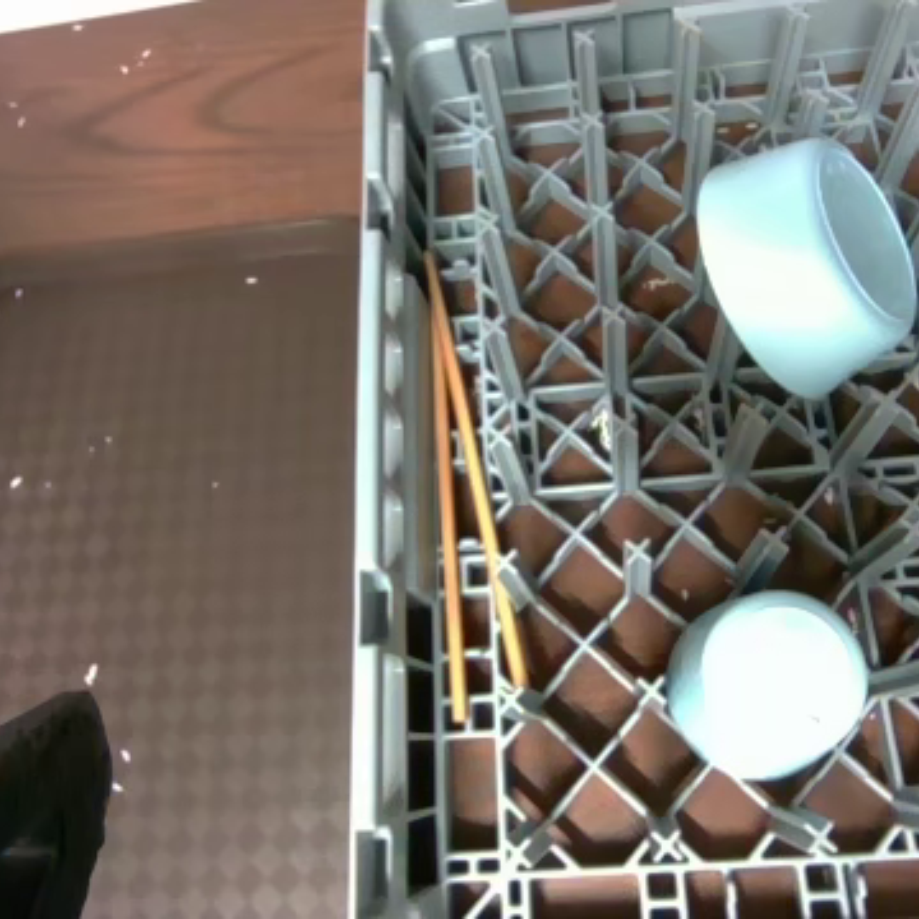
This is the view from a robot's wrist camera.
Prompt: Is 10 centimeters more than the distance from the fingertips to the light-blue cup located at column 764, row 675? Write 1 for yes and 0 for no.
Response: 0

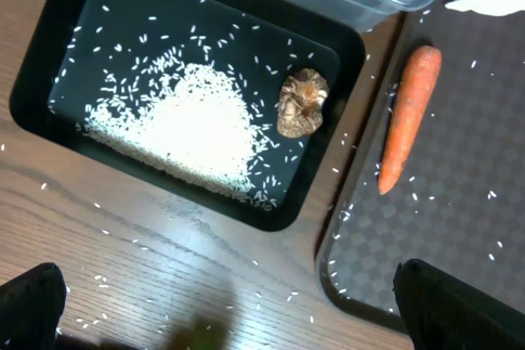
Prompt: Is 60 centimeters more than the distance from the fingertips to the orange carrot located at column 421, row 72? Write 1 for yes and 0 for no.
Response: 1

